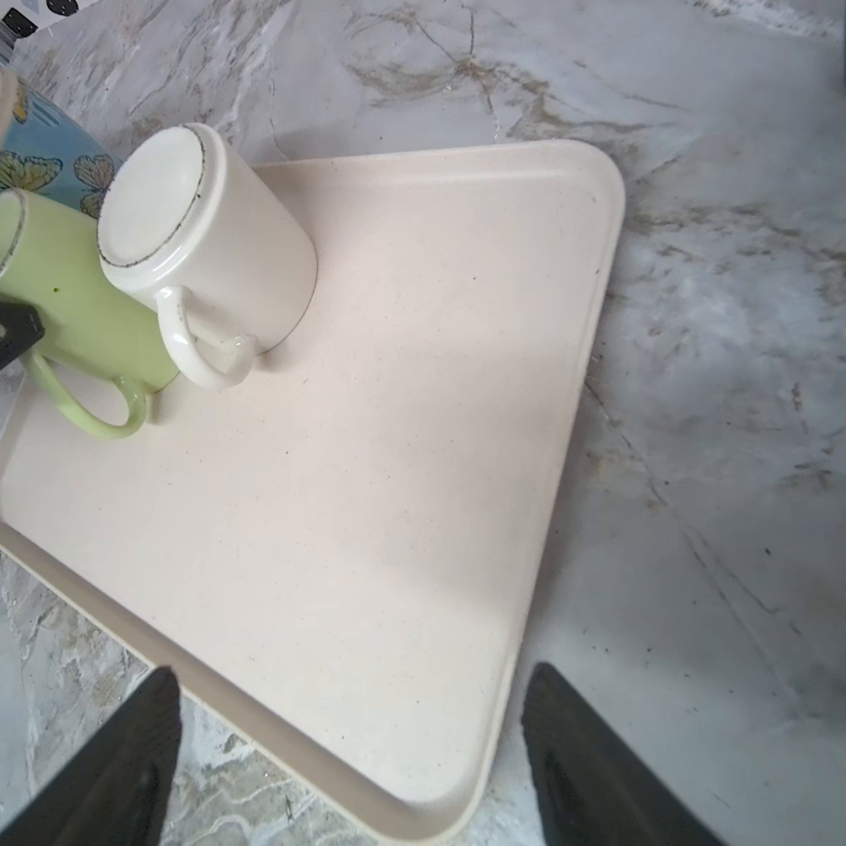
The Euclidean distance from the gripper fingertips to the white mug near 204,248 is 17.2 cm.
The in-plane displacement between the gripper axis and the handle near 242,347 amounts to 5.9 cm left and 1.0 cm up.
For the fingertips to be even with the handle near 242,347, the arm must advance 17.1 cm.
The lateral correction needed for the cream plastic tray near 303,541 is to the left.
Counting only the direction the gripper points, the cream plastic tray is ahead of the jaw tips by 11.6 cm.
